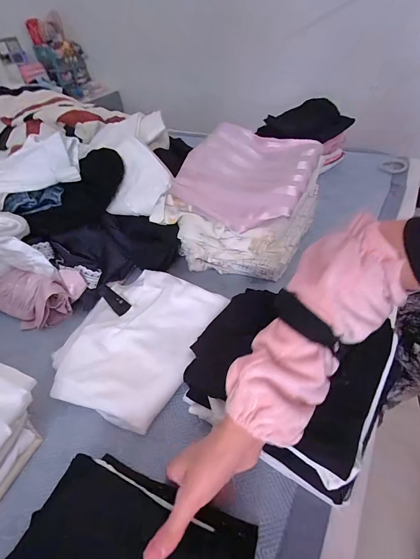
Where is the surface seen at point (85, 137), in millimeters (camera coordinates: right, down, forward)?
(-471, -536, 1121)

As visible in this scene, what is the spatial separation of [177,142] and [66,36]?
1.872 metres

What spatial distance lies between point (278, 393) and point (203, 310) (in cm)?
27.9

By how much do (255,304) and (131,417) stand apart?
238 mm

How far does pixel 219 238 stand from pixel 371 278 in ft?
1.086

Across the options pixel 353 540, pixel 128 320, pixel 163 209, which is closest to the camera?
pixel 128 320

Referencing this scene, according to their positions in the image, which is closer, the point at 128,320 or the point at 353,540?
the point at 128,320

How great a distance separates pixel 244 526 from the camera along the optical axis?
0.328m

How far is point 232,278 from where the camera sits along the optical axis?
614mm

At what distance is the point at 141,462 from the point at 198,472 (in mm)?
152

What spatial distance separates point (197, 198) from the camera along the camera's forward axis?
0.518 meters

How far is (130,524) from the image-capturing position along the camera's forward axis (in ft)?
1.012

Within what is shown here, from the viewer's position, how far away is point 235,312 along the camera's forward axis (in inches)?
18.35

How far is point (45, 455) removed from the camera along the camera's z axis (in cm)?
40.9

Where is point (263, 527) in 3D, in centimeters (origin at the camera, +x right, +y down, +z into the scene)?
(5.9, 27.5, 32.8)

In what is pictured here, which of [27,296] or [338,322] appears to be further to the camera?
[27,296]

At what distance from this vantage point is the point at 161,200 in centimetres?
58.5

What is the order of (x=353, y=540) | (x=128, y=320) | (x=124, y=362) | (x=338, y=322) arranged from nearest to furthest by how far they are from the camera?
(x=338, y=322) < (x=124, y=362) < (x=128, y=320) < (x=353, y=540)

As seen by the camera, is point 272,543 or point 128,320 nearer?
point 272,543

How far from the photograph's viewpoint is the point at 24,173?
577 millimetres

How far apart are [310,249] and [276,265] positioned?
0.242 metres

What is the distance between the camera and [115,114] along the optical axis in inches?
48.58

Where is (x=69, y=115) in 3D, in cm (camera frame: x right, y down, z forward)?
(-53.4, -62.4, 113.0)
